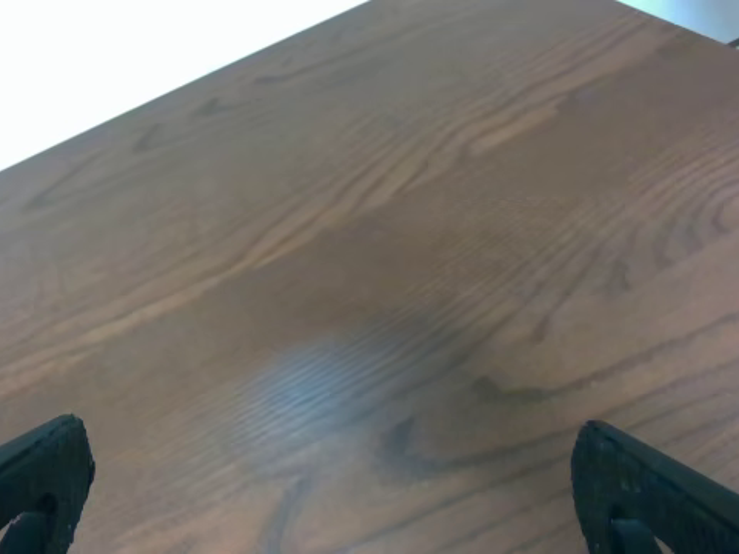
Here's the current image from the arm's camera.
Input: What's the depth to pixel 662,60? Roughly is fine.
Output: About 51 cm
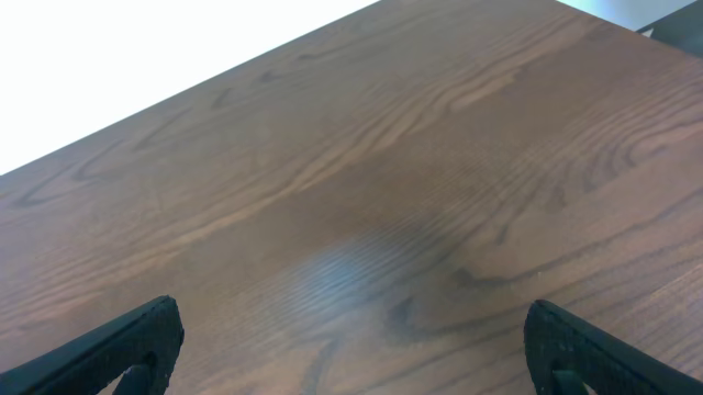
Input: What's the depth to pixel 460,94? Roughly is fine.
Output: About 48 cm
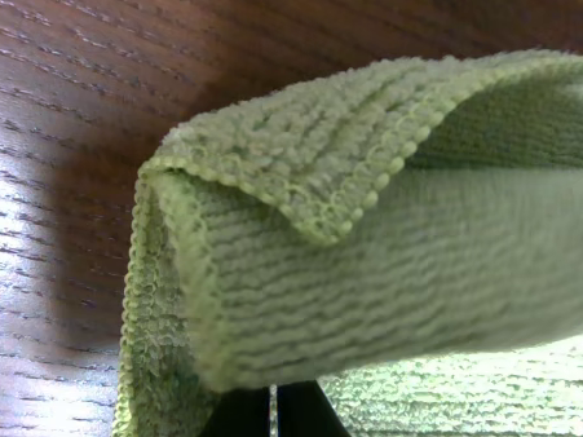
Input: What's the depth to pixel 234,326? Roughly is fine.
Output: About 6 cm
